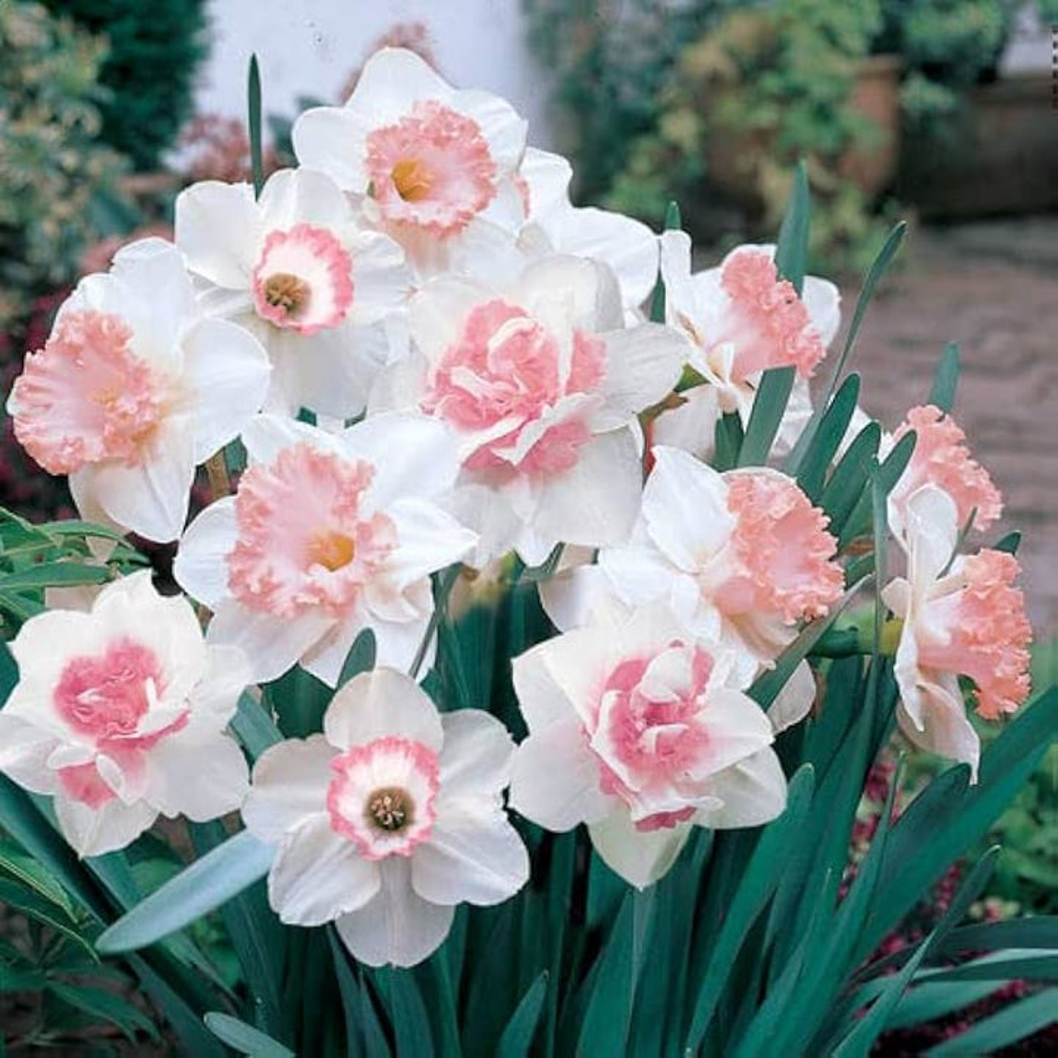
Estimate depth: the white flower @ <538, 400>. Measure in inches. Approximately 40.3 inches.
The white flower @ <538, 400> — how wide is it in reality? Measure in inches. Approximately 4.1 inches.
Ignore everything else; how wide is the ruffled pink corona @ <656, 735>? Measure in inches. Approximately 1.5 inches.
